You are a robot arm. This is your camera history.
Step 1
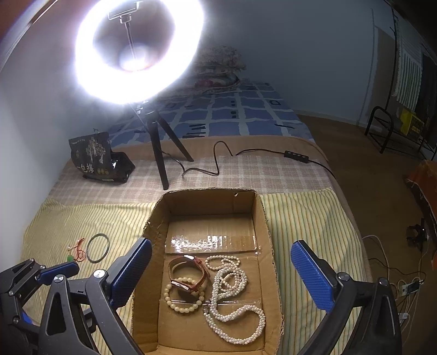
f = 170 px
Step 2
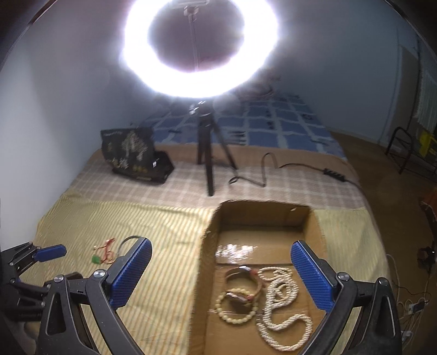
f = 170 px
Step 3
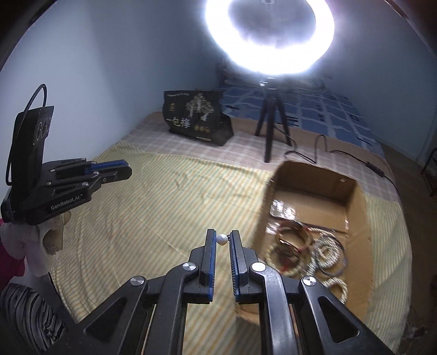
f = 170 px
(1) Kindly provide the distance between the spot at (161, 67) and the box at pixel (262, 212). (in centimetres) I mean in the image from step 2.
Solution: 32.7 cm
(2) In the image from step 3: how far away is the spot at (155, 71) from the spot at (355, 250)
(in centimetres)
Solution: 89.9 cm
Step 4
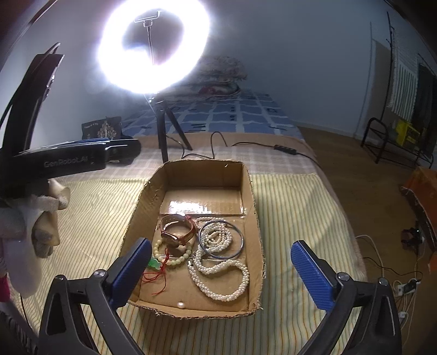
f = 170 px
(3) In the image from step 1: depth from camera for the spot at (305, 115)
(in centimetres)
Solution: 144.4 cm
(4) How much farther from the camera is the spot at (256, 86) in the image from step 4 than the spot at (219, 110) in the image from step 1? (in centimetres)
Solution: 62.2 cm
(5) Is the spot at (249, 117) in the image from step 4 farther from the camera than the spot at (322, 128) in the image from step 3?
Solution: yes
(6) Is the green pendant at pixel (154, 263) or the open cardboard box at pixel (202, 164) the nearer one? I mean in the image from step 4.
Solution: the green pendant
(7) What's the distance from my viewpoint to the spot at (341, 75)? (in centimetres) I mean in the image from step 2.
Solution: 95.9 cm
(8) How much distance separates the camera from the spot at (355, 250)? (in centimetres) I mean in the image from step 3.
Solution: 18.9 cm
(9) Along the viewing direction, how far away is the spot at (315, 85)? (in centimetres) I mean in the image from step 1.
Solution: 119.8 cm
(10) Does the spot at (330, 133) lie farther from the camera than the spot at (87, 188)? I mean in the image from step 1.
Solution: yes
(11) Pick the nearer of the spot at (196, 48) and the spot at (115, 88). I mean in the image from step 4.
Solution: the spot at (196, 48)
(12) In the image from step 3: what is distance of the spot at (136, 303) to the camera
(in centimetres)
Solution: 4.9 cm
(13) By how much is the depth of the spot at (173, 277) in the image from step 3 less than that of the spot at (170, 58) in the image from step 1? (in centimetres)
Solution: 14.4 cm
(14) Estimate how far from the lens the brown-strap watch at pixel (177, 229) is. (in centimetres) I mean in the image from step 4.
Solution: 27.8 cm
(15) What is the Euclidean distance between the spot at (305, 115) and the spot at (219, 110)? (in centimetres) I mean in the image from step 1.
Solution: 119.5 cm
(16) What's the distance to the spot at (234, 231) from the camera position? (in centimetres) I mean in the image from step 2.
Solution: 29.9 cm
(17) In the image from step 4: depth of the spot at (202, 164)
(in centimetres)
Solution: 32.7 cm
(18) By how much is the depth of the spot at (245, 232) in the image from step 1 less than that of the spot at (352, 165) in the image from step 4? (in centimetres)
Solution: 75.6 cm
